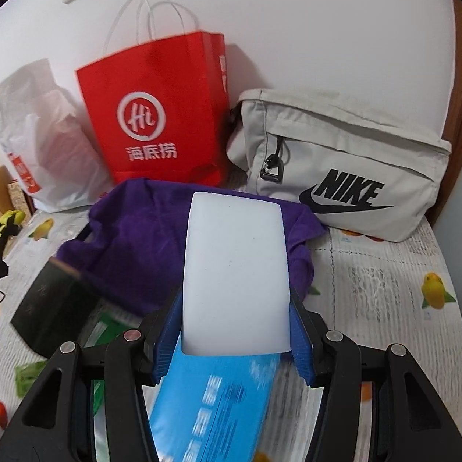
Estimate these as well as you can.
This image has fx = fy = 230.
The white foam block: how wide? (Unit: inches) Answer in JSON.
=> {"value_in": 2.0}
